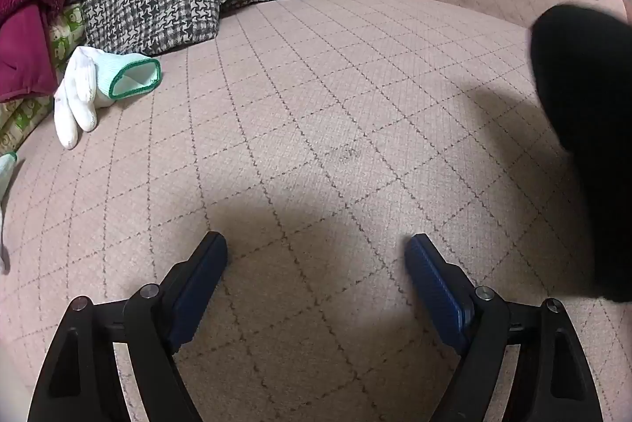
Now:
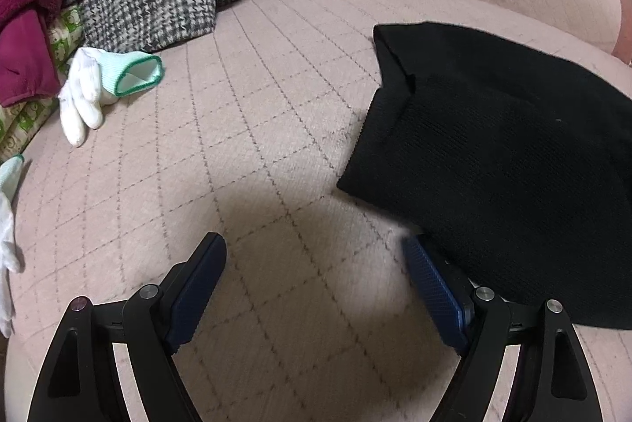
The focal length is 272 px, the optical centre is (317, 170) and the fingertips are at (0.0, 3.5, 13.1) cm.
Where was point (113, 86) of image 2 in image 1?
[108, 88]
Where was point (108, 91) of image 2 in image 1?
[102, 92]
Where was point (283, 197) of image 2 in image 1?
[280, 218]
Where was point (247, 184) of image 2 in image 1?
[241, 202]
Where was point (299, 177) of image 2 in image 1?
[298, 196]
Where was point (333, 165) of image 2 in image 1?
[336, 184]
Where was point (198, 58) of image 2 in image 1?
[199, 64]
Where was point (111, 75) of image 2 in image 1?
[107, 77]
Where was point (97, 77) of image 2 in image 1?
[92, 78]
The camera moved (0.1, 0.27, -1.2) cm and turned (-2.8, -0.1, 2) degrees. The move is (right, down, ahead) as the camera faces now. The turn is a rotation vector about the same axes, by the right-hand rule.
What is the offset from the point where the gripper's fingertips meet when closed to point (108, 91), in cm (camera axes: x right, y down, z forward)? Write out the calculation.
In image 1: (102, 92)
Lens distortion: too large to triangulate
Depth ≈ 17.8 cm
Right of the camera ≈ -18.3 cm
Down from the camera ≈ -6.9 cm
Offset = (right, down, depth) - fingertips = (-18.3, -6.9, 17.8) - (0.0, 3.5, 13.1) = (-18.3, -10.4, 4.7) cm
Is that point where the fingertips would close? no
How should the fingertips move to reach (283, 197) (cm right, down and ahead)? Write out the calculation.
In image 1: (280, 218)
Lens distortion: small
Without the rotation = (280, 218) rotated by (2.8, 0.1, -2) degrees = (282, 206)
Shift in y = 206 - 197 = 9 px, too small to triangulate
Depth ≈ 14.0 cm
Right of the camera = (x - centre x) × depth / focal length = (283 - 317) × 14.0 / 272 = -1.8 cm
Down from the camera = (y - centre y) × depth / focal length = (197 - 170) × 14.0 / 272 = 1.4 cm
Offset = (right, down, depth) - fingertips = (-1.8, 1.4, 14.0) - (0.0, 3.5, 13.1) = (-1.8, -2.1, 0.9) cm
Is that point where the fingertips would close? maybe
